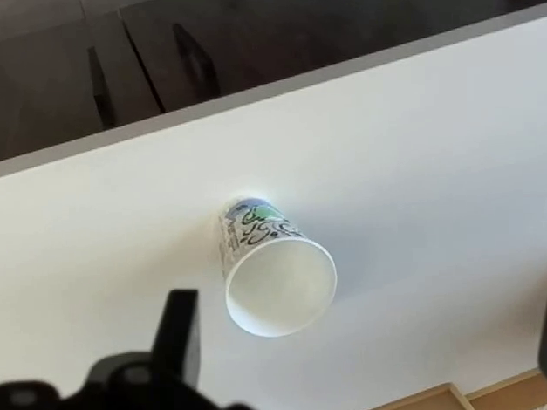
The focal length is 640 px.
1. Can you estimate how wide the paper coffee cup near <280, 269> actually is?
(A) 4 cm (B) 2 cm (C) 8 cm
(C)
